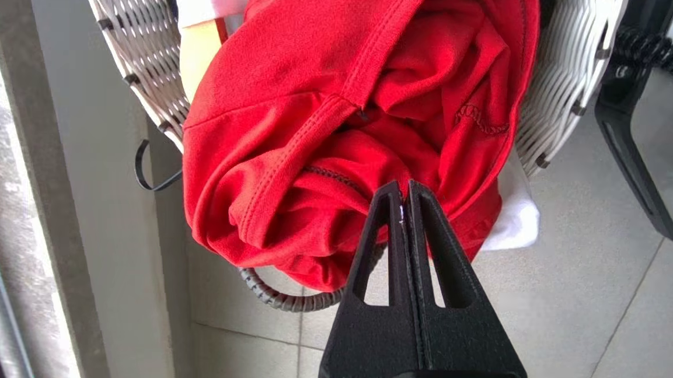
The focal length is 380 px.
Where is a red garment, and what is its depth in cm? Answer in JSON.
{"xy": [299, 145], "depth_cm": 19.4}
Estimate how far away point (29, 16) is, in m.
0.371
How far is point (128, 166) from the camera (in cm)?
54.8
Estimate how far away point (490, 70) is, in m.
0.214
